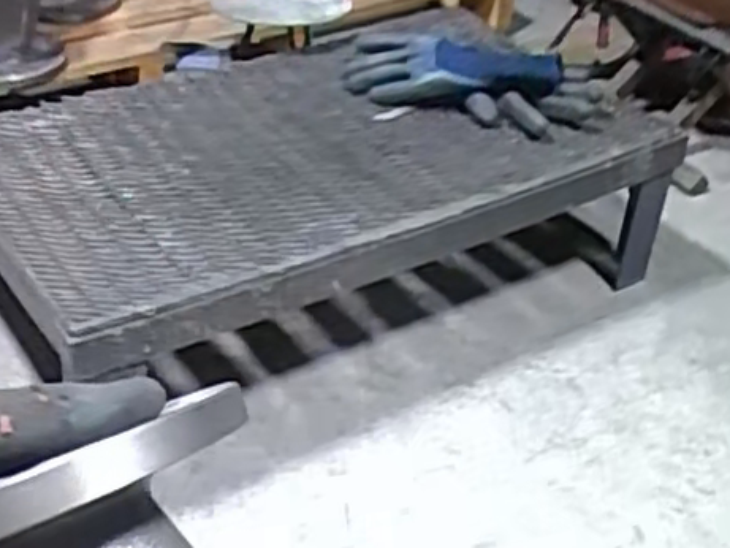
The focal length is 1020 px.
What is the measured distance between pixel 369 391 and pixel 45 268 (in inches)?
13.89

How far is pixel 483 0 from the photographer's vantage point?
173.8 centimetres

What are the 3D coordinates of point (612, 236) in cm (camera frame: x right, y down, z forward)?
(31.2, -4.7, 129.7)

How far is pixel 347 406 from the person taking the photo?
1.025 meters

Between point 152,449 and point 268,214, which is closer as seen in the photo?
point 152,449

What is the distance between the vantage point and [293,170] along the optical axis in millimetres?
1000

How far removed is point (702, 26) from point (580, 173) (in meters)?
0.391

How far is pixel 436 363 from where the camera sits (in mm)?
1076

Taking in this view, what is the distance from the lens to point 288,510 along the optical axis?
90.9 centimetres

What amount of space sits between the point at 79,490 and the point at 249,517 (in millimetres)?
645

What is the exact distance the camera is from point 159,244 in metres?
0.886

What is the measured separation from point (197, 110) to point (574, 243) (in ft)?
1.689

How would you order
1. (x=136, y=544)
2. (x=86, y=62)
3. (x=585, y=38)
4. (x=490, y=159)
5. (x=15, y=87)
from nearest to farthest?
(x=136, y=544), (x=490, y=159), (x=15, y=87), (x=86, y=62), (x=585, y=38)

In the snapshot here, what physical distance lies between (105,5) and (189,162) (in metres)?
0.570

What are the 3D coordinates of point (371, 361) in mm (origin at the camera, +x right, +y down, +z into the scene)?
(7, 92, 1069)

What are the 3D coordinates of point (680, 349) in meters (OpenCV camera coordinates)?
(0.343, 0.082, 1.119)

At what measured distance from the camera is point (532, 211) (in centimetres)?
100.6

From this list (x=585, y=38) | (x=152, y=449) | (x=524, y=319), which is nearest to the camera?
(x=152, y=449)

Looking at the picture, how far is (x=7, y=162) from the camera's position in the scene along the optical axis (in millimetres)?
989

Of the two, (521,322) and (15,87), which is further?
(15,87)

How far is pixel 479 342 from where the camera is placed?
1.108 metres

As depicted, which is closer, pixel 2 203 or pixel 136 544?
pixel 136 544

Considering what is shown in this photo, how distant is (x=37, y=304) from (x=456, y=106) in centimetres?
53.4
